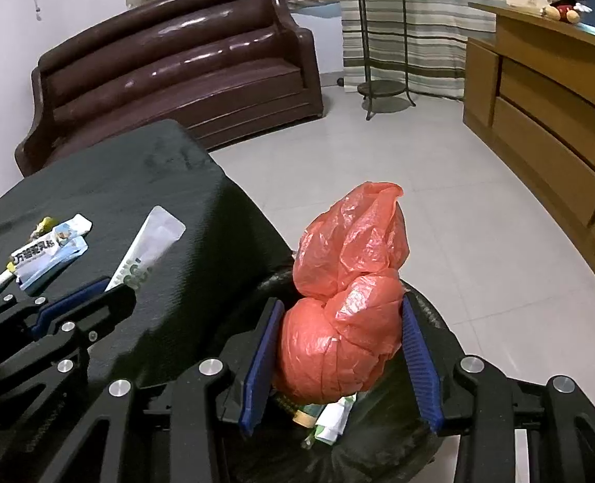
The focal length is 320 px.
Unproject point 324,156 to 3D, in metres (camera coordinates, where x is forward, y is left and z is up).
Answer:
(1.441, -0.119, 0.396)

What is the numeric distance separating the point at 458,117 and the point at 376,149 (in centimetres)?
59.1

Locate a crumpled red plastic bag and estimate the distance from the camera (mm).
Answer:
[351,293], 109 mm

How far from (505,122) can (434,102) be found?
0.752 m

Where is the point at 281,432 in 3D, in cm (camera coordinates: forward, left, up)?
(28.9, 2.2, -19.9)

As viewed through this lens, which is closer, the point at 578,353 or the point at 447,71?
the point at 578,353

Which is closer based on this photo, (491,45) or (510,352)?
(510,352)

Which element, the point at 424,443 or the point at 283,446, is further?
the point at 283,446

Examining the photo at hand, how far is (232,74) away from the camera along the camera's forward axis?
165.3 centimetres

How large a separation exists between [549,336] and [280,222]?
0.957 m

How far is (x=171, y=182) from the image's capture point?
30.5cm

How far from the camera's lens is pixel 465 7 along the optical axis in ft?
3.937

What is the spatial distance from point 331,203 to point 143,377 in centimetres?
107.7

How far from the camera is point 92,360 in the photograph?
168 millimetres

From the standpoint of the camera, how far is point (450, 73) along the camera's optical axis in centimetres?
156.2

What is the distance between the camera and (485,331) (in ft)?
2.268

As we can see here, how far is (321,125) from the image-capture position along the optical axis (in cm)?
167.5

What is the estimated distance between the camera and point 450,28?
1.359 meters
